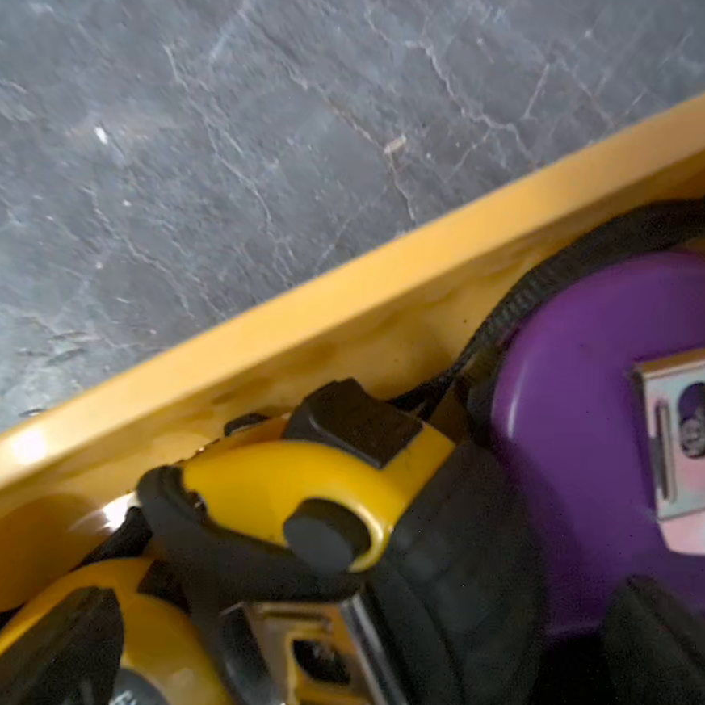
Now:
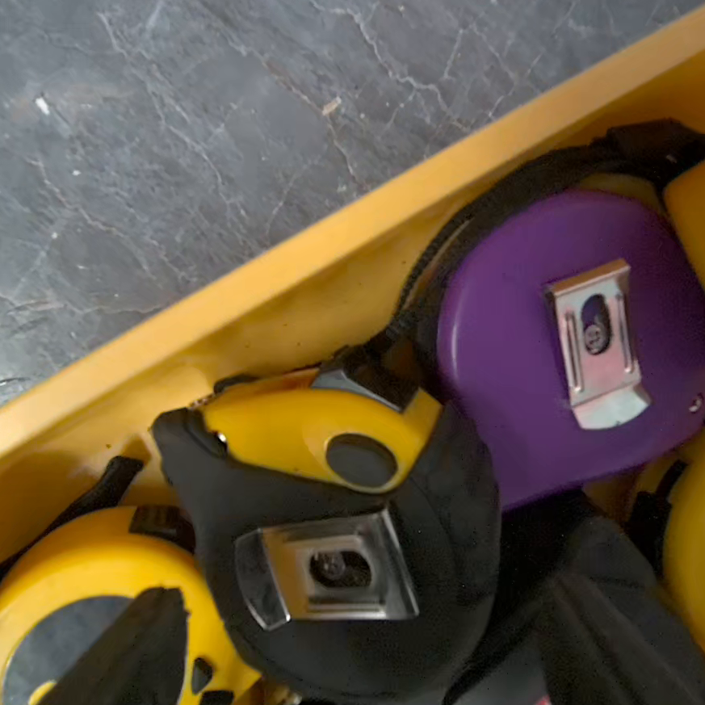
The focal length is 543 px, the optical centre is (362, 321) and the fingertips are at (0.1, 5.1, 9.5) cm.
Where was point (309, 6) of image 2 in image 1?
[378, 39]
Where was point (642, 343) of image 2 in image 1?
out of view
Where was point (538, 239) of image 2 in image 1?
[626, 305]
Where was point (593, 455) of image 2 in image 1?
[685, 586]
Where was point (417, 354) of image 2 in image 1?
[471, 429]
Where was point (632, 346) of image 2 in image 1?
out of view
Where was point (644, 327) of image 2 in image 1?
out of view
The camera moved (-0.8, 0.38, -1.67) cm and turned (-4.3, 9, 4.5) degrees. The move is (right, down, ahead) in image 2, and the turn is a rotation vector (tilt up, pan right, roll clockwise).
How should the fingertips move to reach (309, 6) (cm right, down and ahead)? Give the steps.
Match in image 1: (378, 39)
Lens distortion: small
Without the rotation = (378, 39) rotated by (4.3, -9, -4.5) degrees = (266, -16)
Shift in x = 266 - 309 = -43 px
Pixels from centre = 266 - 362 = -96 px
Depth = (focal length × move right - pixels from centre × move ahead) / shift = (543 × (-0.8) - (-96) × (-1.67)) / (-43) = (-434.4 - 160.32) / (-43) = -594.72 / (-43) = 13.8 cm
Right of the camera ≈ -1.3 cm
Down from the camera ≈ -7.5 cm
Offset = (right, down, depth) - fingertips = (-1.3, -7.5, 13.8) - (0.1, 5.1, 9.5) = (-1.4, -12.6, 4.3) cm
Between the fingers? no
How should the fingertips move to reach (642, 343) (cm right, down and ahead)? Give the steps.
Match in image 1: out of view, so can't triangulate
Estimated depth ≈ 12.7 cm
Right of the camera = (x - centre x) × depth / focal length = (642 - 362) × 12.7 / 543 = 6.5 cm
Down from the camera = (y - centre y) × depth / focal length = (343 - 321) × 12.7 / 543 = 0.5 cm
Offset = (right, down, depth) - fingertips = (6.5, 0.5, 12.7) - (0.1, 5.1, 9.5) = (6.4, -4.6, 3.2) cm
Between the fingers? no
